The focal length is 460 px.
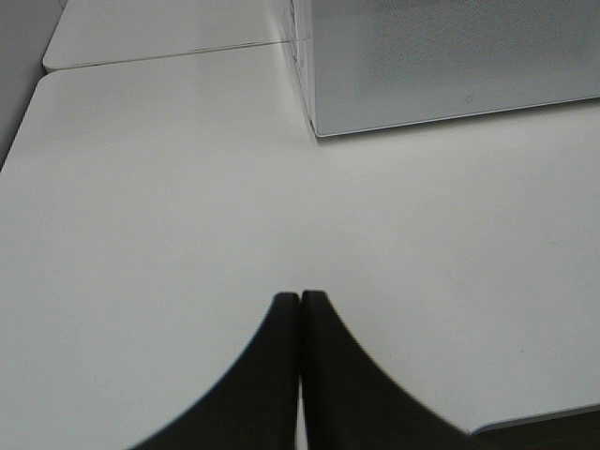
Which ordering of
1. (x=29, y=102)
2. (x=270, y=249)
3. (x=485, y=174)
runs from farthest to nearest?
(x=29, y=102)
(x=485, y=174)
(x=270, y=249)

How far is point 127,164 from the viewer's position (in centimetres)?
54.1

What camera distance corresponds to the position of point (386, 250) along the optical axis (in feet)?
1.430

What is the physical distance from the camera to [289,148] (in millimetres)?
540

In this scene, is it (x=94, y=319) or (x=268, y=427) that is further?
(x=94, y=319)

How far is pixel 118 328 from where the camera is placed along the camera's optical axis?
401 mm

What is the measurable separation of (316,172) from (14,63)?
1.474 feet

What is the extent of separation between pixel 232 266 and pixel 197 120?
233mm

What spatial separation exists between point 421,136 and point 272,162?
0.175m

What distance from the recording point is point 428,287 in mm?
407

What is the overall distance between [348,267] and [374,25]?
225mm

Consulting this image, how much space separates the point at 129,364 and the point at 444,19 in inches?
16.25

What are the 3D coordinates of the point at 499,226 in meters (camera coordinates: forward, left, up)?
(0.446, -0.192, -0.021)

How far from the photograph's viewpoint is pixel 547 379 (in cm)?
35.0

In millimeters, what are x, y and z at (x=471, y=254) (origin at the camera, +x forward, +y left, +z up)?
(427, -159, -46)

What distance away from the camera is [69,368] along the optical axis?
38.0 cm

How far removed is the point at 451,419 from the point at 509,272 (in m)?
0.143

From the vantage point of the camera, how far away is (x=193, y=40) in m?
0.711

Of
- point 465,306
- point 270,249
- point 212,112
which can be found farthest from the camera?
point 212,112

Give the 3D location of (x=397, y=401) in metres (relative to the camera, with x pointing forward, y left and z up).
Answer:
(0.071, -0.015, -0.030)

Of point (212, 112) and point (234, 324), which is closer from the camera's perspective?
point (234, 324)

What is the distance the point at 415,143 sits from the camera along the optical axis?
1.737ft

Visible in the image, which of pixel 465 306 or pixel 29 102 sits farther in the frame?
pixel 29 102
